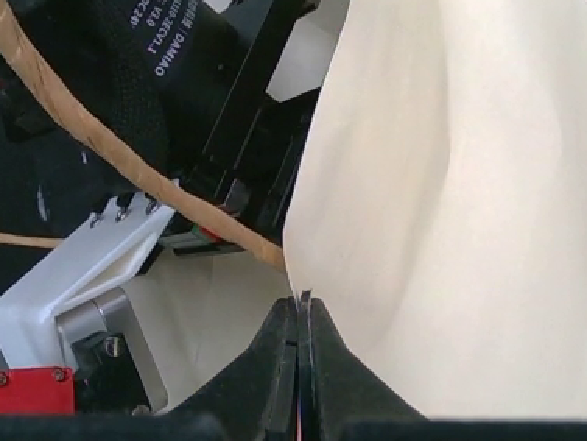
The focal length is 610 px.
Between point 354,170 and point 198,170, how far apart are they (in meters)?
0.042

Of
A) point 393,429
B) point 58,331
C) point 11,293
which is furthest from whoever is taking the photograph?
point 11,293

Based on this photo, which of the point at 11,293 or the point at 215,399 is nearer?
the point at 215,399

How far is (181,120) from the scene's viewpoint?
178 mm

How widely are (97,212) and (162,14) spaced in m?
0.071

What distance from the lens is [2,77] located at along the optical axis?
166mm

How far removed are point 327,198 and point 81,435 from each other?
0.410 feet

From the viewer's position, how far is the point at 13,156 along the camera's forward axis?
0.525 metres

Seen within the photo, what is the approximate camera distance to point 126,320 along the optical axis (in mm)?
169

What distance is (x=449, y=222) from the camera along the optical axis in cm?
18.5

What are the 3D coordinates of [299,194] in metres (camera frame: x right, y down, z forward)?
(0.002, -0.006, 0.151)

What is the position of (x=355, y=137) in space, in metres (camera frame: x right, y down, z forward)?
(0.017, -0.022, 0.162)

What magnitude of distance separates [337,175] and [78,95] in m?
0.075

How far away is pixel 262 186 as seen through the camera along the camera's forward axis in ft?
0.568

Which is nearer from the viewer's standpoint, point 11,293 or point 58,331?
point 58,331

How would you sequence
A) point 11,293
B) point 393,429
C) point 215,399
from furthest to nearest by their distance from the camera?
point 11,293 > point 215,399 > point 393,429

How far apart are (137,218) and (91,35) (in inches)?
2.03

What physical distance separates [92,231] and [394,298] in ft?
0.320

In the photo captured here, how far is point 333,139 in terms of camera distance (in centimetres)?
15.8

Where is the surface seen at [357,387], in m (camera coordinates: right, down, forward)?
(0.009, 0.025, 0.090)

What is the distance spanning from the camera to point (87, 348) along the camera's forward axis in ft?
0.523

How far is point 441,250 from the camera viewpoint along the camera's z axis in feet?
0.598
